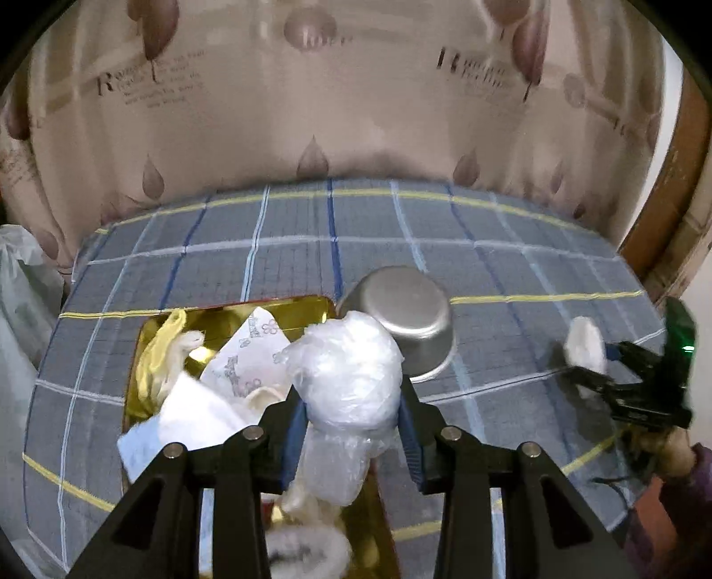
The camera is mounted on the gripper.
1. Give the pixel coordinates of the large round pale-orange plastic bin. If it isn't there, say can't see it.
can't see it
2. Where in the image can you see an upturned steel bowl? If it isn't there, say can't see it.
(408, 320)
3. Please report the distance between the lens and the gold-lined tin near (294, 312). Give it in cm. If it isn't there, say can't see it.
21.9
4. How far away does the leaf-print curtain near (357, 112) sit from the point where this was shot? Give it in cm. If it isn't there, say can't see it.
32.5
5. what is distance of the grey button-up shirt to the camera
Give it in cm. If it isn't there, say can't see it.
can't see it
6. Depth of the yellow cloth from the viewer? Give it in cm. If it isn't there, say can't see it.
15.4
